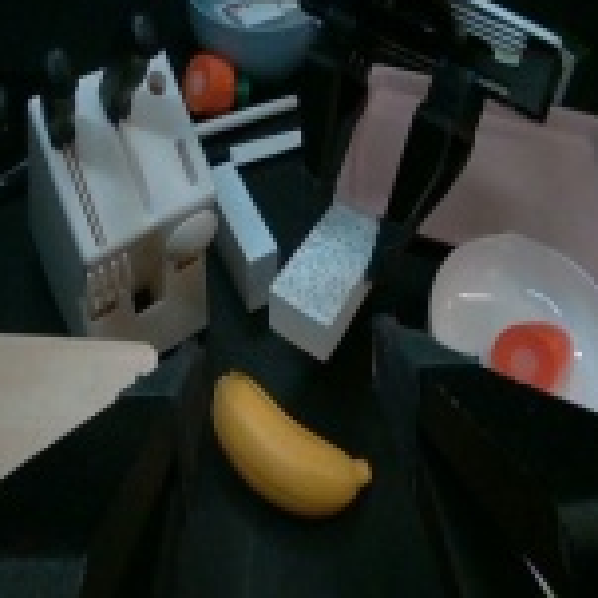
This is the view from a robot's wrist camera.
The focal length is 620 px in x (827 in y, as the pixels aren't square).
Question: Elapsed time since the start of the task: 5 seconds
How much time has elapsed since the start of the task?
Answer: The elapsed time is 5 seconds.

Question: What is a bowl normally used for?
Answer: A bowl is normally used for holding or serving food.

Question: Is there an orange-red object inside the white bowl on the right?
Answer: Yes, an orange-red object is inside the white bowl.

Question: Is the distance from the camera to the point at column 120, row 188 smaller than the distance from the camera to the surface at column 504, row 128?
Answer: Yes.

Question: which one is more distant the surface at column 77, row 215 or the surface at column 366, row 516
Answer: The surface at column 366, row 516 sits farther back.

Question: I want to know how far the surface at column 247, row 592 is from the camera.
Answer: Depth: 318 millimetres.

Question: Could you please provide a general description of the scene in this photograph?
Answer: The photograph shows a dark surface holding kitchen-related items, including a yellow banana, a pale holder with dark-handled utensils, bowls and several pale blocks. A robotic gripper holds one of the blocks, and a flat pink object lies behind it. Dark gripper fingers are also visible in the lower corners of the view.

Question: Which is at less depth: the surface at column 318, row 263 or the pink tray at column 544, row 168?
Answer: The surface at column 318, row 263, I think.

